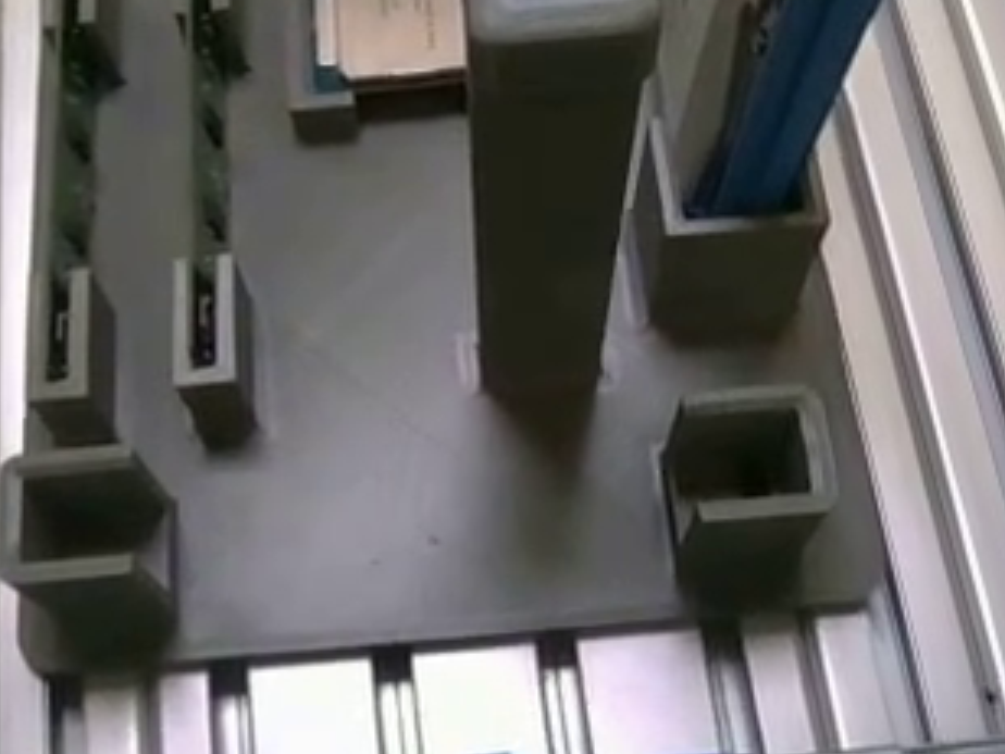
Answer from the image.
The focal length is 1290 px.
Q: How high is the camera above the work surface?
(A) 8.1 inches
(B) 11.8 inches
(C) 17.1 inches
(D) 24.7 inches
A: (B)
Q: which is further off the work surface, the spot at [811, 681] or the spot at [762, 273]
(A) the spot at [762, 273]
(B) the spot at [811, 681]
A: (A)
